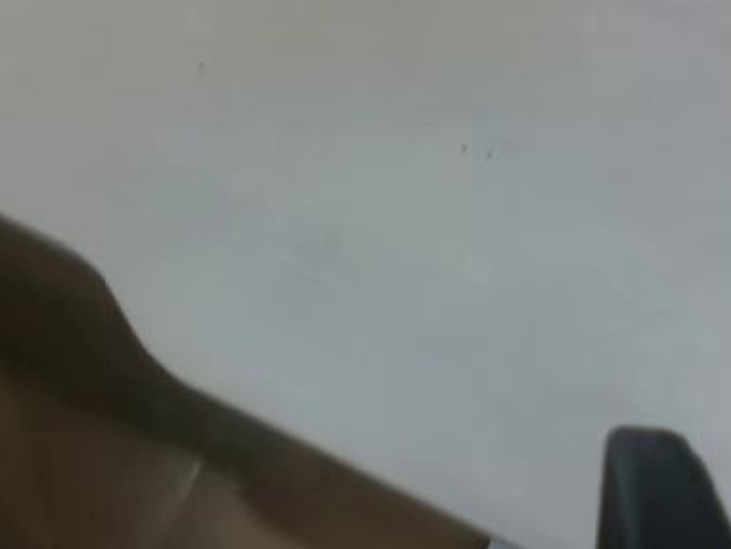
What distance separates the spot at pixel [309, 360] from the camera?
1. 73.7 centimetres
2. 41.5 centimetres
2
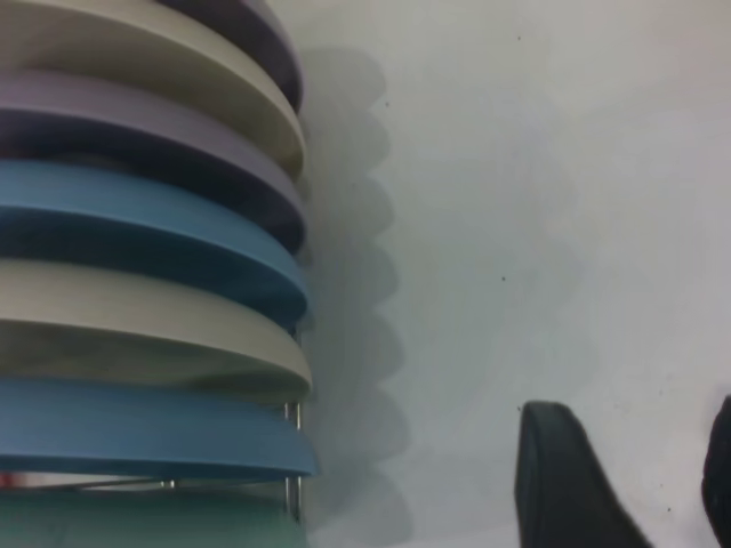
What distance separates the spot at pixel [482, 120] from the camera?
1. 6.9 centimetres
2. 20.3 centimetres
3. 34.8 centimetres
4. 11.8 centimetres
3
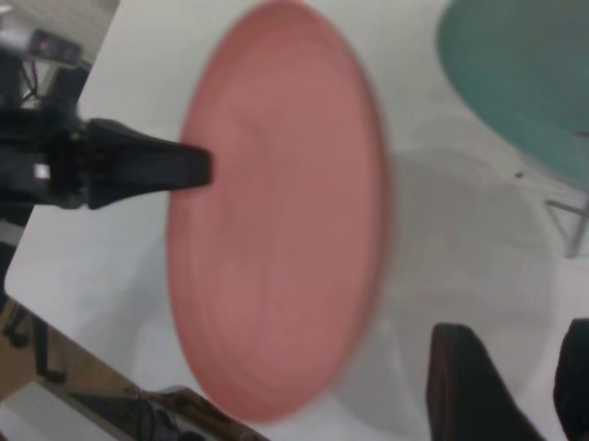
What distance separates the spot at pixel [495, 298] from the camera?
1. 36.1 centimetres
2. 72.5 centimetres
1
